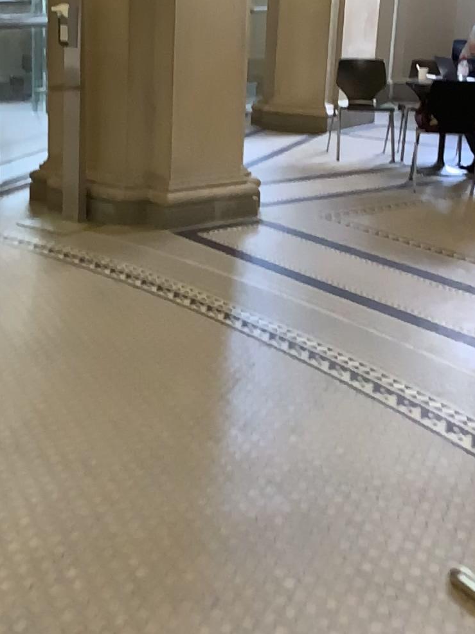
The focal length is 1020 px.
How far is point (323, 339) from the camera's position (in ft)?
14.4

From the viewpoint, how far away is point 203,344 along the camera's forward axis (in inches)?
169

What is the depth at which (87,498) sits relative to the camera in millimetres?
3011

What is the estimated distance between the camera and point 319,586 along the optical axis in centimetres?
266

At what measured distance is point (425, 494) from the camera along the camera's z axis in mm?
3144

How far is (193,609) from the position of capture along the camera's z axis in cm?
254

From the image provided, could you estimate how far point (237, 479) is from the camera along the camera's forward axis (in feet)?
10.4
